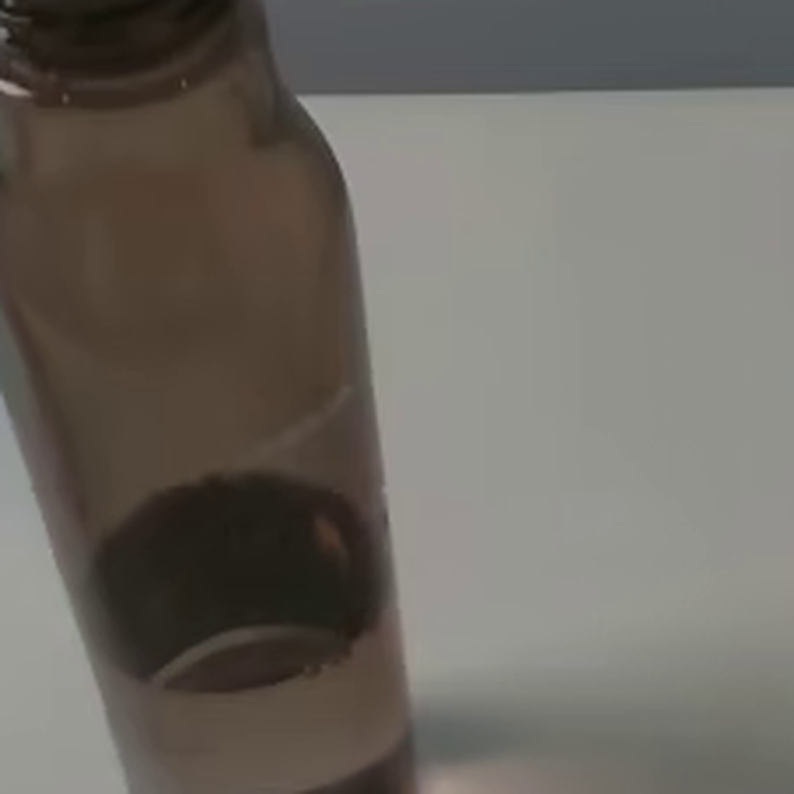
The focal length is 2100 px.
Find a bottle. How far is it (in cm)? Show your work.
Pixel: (190, 445)
Edges: (9, 407), (370, 355)
Span in the image = √((370 - 9)² + (407 - 355)²) = 365 px
Real span ≈ 6.4 cm
Distance from the camera = focal length · real span / span in the image = 2100 · 6.4 / 365 = 36.8 cm
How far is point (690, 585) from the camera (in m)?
0.522
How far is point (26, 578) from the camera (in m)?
0.533
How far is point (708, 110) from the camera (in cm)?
65.6
